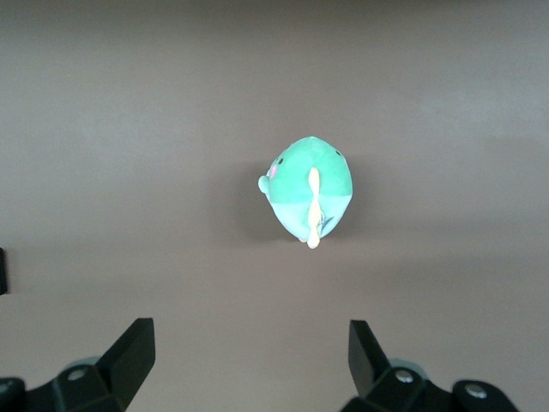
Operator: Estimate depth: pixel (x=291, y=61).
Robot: 20.8 inches.
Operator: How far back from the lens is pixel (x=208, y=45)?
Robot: 20.8 inches.
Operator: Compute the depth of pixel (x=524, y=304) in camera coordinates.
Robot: 22.3 inches.
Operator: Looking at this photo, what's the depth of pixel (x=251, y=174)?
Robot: 21.8 inches.
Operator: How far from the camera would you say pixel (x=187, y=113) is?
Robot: 21.4 inches.
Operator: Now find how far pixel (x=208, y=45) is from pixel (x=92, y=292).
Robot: 18.4 inches.
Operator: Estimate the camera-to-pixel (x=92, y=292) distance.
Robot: 23.0 inches.
